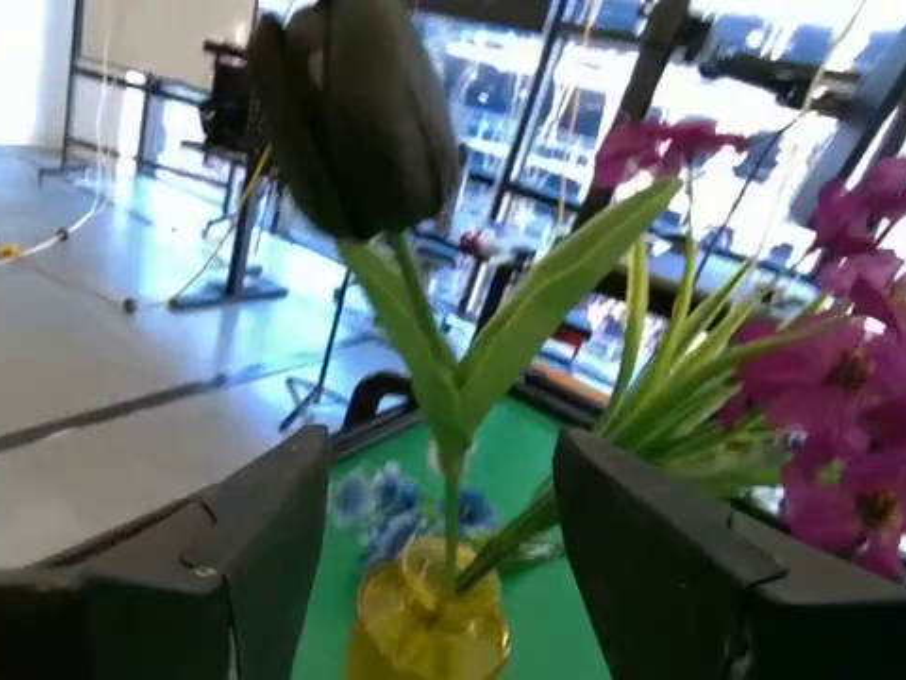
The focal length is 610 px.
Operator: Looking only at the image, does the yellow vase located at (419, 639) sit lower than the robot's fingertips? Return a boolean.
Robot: True
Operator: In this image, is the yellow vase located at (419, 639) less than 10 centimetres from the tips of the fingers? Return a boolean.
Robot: False
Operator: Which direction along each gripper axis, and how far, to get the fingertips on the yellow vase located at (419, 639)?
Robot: 0.9 centimetres right / 15.4 centimetres down / 10.9 centimetres forward
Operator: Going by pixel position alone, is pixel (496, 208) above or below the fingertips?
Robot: Above
